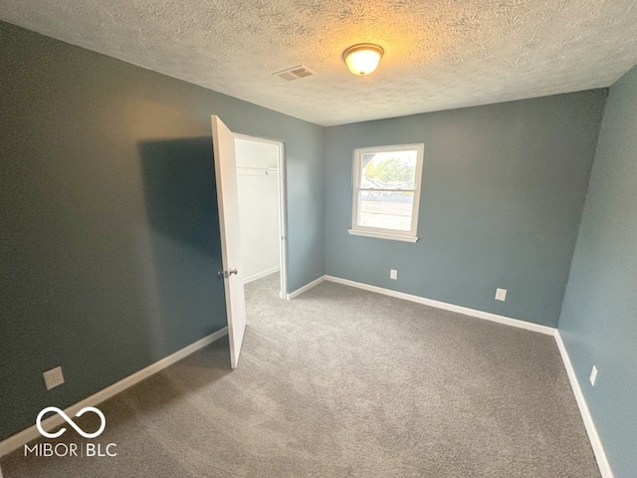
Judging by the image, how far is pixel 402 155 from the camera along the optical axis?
127 inches

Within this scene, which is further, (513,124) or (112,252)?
(513,124)

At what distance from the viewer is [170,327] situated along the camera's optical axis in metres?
2.18

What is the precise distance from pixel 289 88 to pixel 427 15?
1.22 metres

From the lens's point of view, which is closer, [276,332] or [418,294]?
[276,332]

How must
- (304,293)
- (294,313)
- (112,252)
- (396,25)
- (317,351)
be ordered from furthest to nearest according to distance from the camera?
(304,293) > (294,313) > (317,351) > (112,252) > (396,25)

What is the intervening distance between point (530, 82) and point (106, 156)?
3113 mm

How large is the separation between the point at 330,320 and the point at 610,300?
7.23 feet

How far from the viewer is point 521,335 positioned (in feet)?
8.59

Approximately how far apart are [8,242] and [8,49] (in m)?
0.98

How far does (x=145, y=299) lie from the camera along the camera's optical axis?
6.50 feet

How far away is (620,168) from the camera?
1.71m

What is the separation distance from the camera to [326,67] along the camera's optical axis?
173 cm

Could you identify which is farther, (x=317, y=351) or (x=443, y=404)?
(x=317, y=351)

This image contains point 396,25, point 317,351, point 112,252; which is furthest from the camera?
point 317,351

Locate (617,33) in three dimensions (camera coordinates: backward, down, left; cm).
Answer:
(-131, -105, -153)

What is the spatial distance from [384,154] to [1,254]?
345cm

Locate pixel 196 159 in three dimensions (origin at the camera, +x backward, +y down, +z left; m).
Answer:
(-2.18, -0.67, 1.04)

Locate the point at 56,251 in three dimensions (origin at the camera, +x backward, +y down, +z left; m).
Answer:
(-1.53, 0.07, 1.56)

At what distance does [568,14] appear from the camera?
46.0 inches

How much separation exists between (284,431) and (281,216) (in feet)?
7.23

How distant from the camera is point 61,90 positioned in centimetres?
146

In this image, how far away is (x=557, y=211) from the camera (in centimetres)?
240
